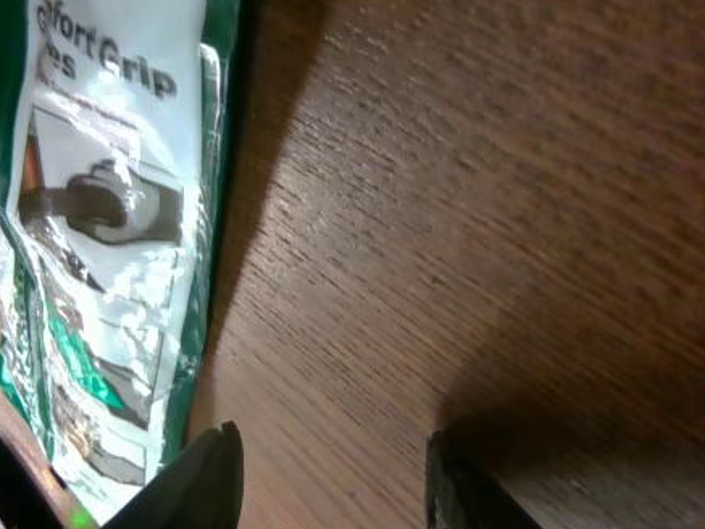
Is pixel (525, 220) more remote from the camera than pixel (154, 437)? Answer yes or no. No
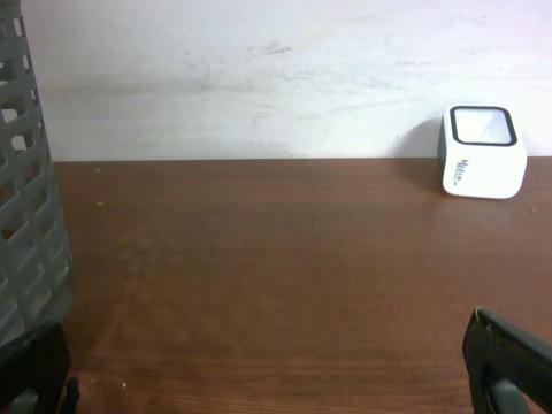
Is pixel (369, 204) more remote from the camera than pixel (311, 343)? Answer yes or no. Yes
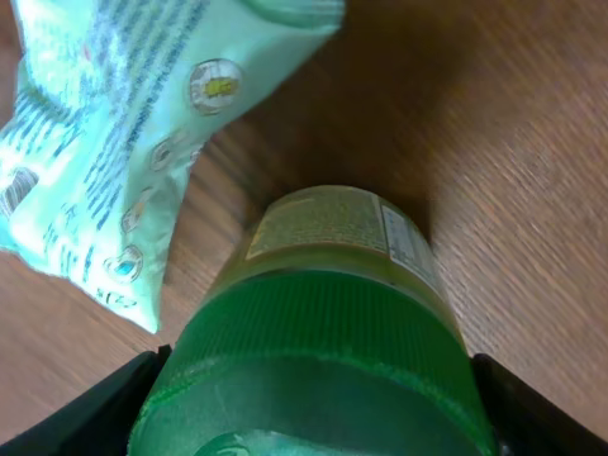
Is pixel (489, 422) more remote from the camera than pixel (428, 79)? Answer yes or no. No
